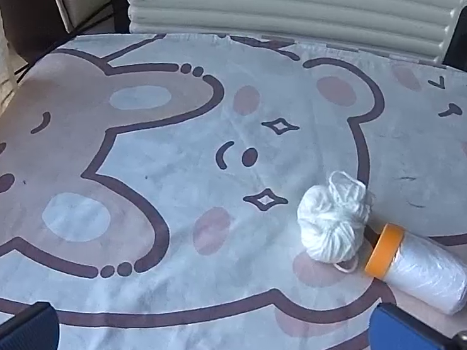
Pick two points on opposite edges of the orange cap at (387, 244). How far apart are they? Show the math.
Actual span: about 4.4 cm
Opposite edges: (372, 277), (397, 225)
Span in the image = sqrt((397 - 372)^2 + (277 - 225)^2) = 58 px
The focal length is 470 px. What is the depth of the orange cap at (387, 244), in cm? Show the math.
Distance from the camera = focal length * actual span / span in the image = 470 * 4.4 / 58 = 35.7 cm
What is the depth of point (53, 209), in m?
0.403
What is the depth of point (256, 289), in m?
0.352
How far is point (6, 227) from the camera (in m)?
0.393
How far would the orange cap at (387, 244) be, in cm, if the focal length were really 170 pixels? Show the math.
Distance from the camera = focal length * actual span / span in the image = 170 * 4.4 / 58 = 12.9 cm
